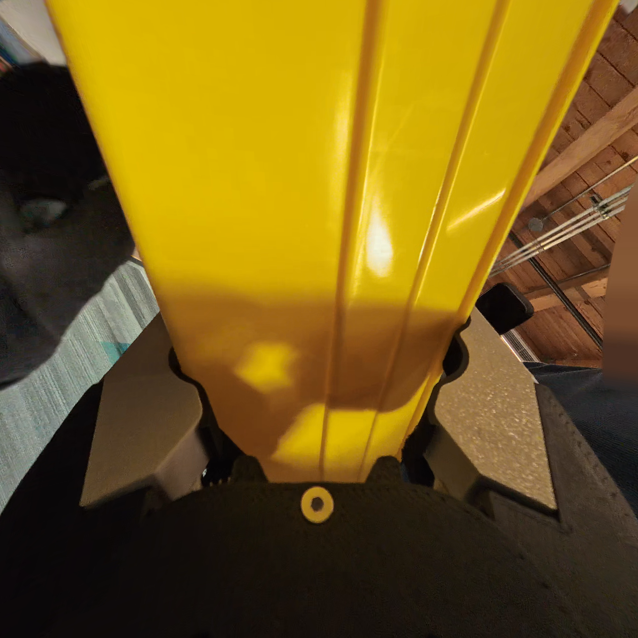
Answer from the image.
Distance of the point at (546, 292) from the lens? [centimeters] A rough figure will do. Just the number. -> 265
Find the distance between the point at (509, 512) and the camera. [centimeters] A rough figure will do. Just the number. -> 5
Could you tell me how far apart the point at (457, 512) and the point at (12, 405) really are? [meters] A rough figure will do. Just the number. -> 1.56
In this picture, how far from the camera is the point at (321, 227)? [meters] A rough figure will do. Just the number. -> 0.07
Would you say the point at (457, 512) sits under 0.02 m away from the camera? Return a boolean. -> false
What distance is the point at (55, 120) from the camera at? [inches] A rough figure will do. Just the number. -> 4
